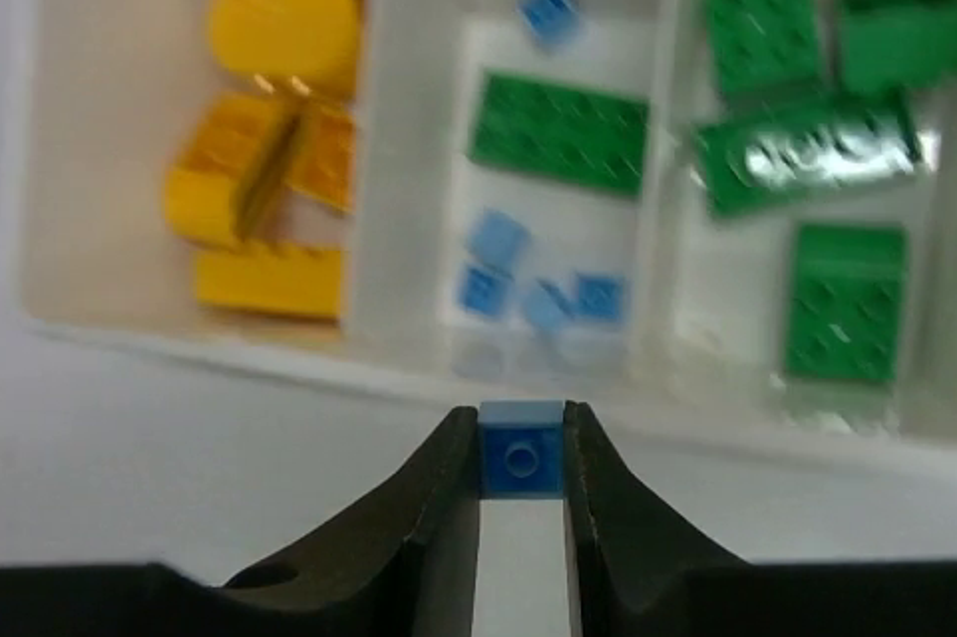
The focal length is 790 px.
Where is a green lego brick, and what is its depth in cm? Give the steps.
Position in the image: (850, 265)
Opposite edges: (840, 378), (853, 225)
Span in pixels = sqrt((853 - 840)^2 + (378 - 225)^2) = 154 px
Physical span: about 4.5 cm
Distance = focal length * physical span / span in pixels = 790 * 4.5 / 154 = 23.1 cm
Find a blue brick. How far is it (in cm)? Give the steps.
Position in the image: (522, 432)
Opposite edges: (520, 403), (520, 496)
Span in pixels = 496 - 403 = 93 px
Physical span: about 1.6 cm
Distance = focal length * physical span / span in pixels = 790 * 1.6 / 93 = 13.6 cm
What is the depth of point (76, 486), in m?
0.352
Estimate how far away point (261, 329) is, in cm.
26.3
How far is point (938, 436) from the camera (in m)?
0.173
